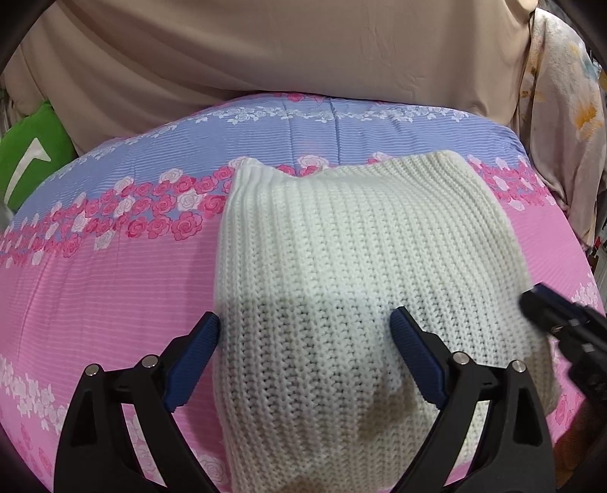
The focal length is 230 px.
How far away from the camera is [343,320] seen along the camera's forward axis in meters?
0.101

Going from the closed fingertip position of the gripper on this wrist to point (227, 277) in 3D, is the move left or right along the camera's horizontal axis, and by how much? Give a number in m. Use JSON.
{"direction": "left", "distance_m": 0.040}

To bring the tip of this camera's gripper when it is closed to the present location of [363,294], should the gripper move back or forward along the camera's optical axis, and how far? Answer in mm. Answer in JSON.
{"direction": "back", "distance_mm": 21}

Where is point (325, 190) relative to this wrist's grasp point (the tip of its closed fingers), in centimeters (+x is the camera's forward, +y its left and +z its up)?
(1.5, -1.4, 7.1)

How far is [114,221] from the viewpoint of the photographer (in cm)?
21.8

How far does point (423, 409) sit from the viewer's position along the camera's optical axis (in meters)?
0.077

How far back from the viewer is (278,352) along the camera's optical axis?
95mm

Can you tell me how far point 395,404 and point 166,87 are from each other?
0.602 meters

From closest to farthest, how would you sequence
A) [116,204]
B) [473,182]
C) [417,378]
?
1. [417,378]
2. [473,182]
3. [116,204]

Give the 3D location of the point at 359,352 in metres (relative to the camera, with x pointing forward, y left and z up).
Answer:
(0.094, -0.025, -0.046)

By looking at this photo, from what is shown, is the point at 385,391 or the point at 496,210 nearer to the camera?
the point at 385,391

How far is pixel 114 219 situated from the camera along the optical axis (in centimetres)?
22.0

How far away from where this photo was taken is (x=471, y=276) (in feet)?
0.358

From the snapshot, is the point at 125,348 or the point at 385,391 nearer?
the point at 385,391

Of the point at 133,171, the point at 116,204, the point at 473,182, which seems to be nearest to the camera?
the point at 473,182

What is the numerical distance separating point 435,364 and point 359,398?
3.8 cm

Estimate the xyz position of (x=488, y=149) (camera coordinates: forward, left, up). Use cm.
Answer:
(32.1, -36.5, 19.4)

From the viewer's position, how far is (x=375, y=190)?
0.151m

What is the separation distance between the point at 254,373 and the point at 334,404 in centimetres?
3.8

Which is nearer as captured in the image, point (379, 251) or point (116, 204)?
point (379, 251)

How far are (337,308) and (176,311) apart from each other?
0.134 m

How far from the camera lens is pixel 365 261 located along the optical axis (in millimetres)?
118

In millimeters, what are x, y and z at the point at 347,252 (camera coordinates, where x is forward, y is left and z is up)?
(121, -23, -2)

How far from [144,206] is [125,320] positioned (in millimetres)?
147

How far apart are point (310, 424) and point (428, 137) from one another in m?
0.412

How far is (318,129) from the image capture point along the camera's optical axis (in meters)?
0.323

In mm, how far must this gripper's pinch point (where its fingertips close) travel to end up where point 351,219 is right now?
59
